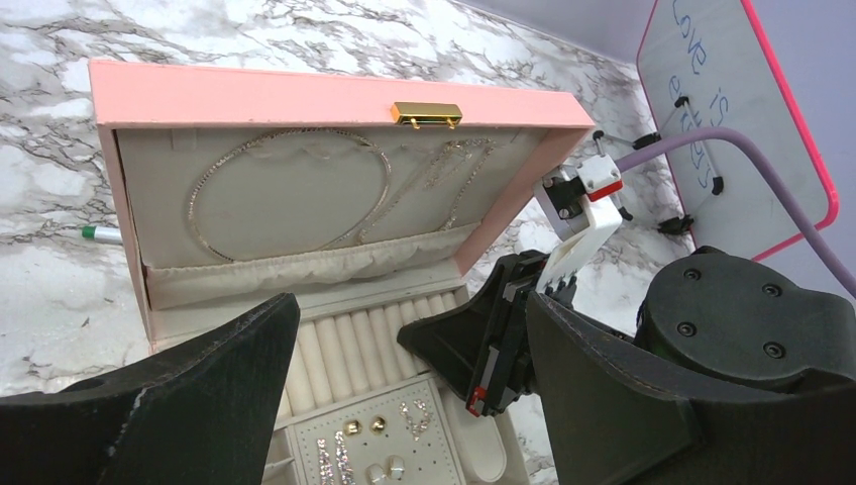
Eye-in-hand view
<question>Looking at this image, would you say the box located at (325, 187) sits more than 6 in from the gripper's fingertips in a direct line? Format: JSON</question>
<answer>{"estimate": false}</answer>
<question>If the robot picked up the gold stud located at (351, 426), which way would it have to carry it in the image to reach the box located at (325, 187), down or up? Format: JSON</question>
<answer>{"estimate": "up"}</answer>
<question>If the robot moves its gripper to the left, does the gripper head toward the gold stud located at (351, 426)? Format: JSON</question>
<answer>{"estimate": true}</answer>
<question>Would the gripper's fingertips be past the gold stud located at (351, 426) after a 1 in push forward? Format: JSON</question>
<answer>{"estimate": true}</answer>
